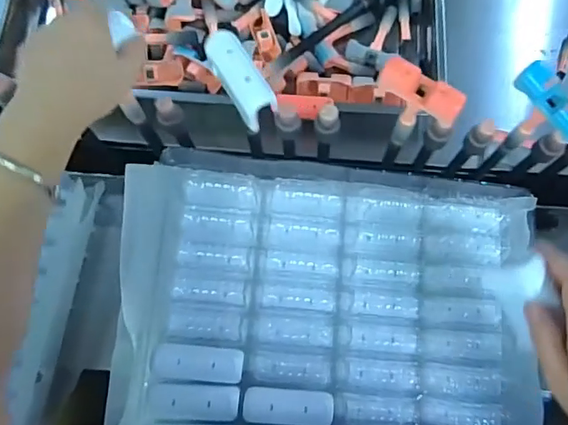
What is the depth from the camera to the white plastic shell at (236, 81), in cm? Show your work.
Edges: (205, 40), (259, 128)
Real size parallel to the image plane ≈ 8.7 cm
Size in the image = √((259 - 205)² + (128 - 40)²) = 103 px
Focal length ≈ 500 px
Distance from the camera = focal length × real size / size in the image = 500 × 8.7 / 103 = 42.2 cm
